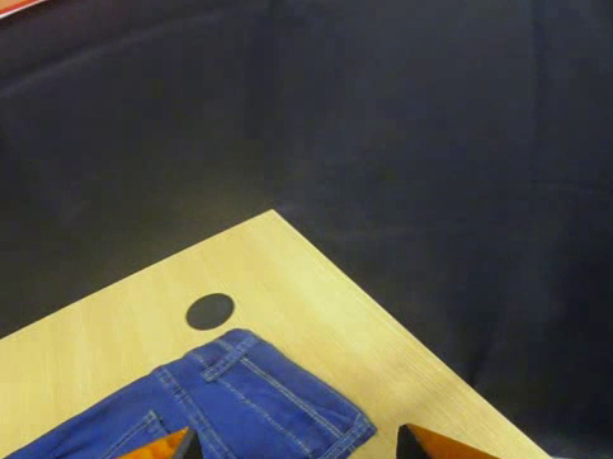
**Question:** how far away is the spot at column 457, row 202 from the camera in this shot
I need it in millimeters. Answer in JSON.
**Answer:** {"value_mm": 537}

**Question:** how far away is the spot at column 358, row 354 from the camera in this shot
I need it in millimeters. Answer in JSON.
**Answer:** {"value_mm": 312}

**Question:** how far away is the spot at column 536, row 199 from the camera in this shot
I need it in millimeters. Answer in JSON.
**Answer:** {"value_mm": 495}

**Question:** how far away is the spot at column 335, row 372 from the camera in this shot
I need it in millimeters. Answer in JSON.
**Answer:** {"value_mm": 301}

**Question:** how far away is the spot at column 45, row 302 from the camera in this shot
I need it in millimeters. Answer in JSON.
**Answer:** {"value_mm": 414}

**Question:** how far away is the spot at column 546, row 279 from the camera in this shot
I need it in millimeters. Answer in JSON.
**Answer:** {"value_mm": 555}

